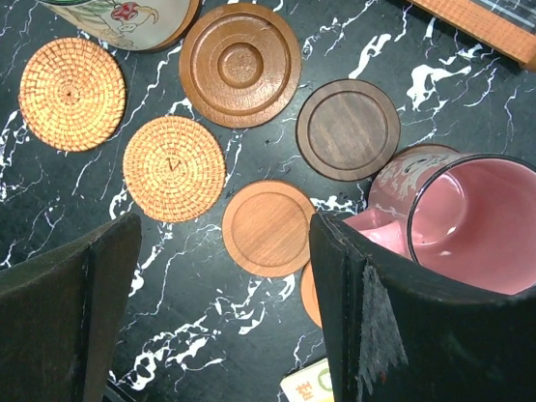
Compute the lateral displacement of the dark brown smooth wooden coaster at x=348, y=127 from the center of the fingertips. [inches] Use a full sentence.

The left-right offset of the dark brown smooth wooden coaster at x=348, y=127 with respect to the end effector is 4.0 inches to the right.

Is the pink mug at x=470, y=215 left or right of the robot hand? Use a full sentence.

To line up with the pink mug at x=470, y=215, the gripper must shift right.

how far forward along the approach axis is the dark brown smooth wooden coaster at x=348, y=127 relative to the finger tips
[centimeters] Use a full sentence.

Along the tool axis, the dark brown smooth wooden coaster at x=348, y=127 sits beyond the tool tip by 16.2 centimeters.

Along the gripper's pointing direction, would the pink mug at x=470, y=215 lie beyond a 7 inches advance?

no

